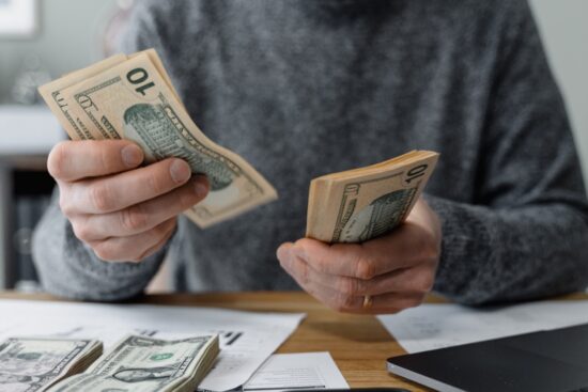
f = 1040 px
The fanned banknote at (155,128) appears at a camera distance of 25 inches.
Along its longest axis, the fanned banknote at (155,128) measures 6 inches.
